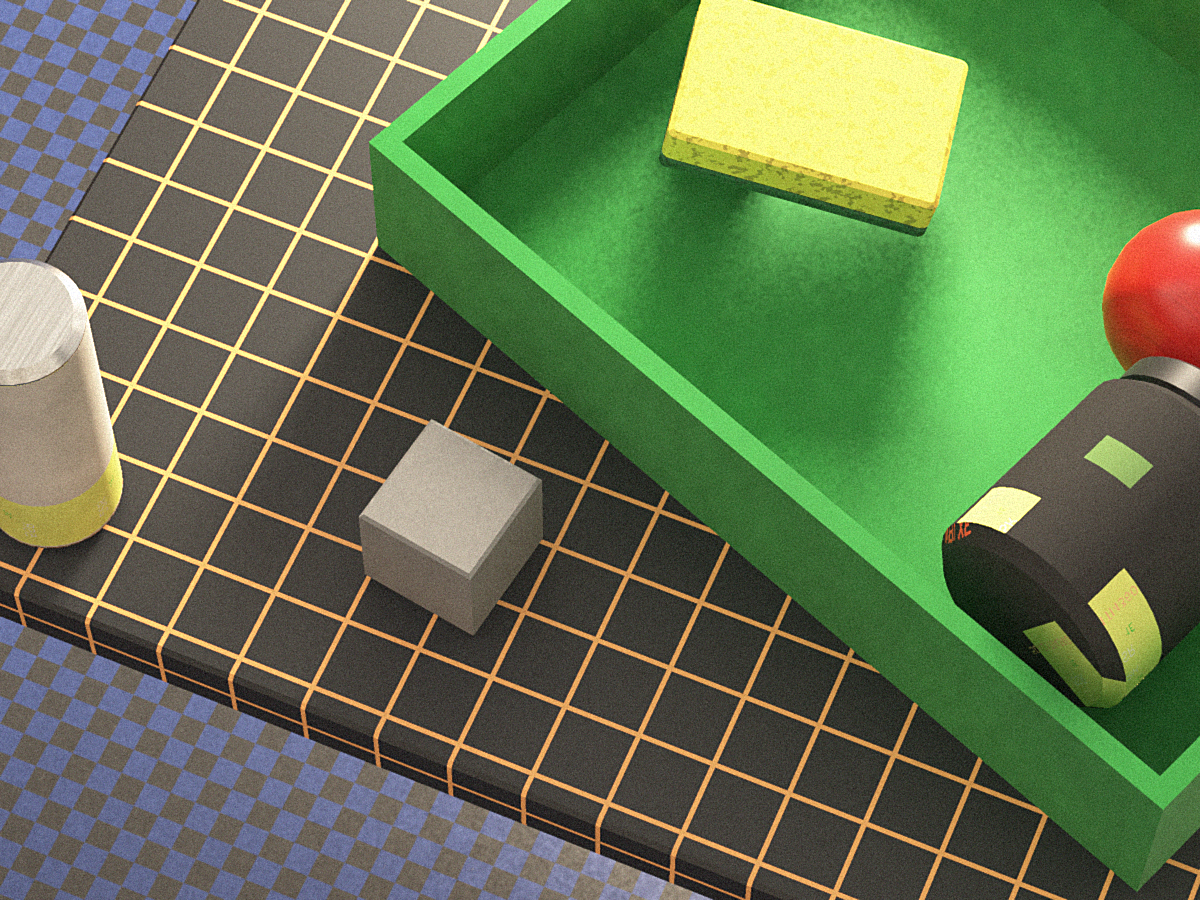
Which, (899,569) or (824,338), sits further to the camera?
(824,338)

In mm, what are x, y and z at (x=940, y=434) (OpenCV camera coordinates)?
(133, -6, 1525)

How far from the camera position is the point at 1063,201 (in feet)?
5.174

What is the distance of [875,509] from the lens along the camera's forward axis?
4.950 ft

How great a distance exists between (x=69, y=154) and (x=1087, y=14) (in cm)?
90.4

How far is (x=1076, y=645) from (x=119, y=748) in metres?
0.882

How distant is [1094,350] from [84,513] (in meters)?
0.401

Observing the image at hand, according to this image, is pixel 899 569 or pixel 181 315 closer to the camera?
pixel 899 569

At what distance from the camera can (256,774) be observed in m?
2.162

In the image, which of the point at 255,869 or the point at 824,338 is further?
the point at 255,869

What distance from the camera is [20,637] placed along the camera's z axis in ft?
7.226

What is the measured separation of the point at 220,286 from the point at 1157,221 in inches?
14.85

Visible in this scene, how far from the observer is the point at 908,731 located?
146.7 centimetres

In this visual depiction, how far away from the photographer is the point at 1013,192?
5.181 ft

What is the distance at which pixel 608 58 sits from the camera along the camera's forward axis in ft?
5.245

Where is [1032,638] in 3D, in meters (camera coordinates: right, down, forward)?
(0.159, 0.069, 1.435)

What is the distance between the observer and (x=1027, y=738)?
141.6 centimetres
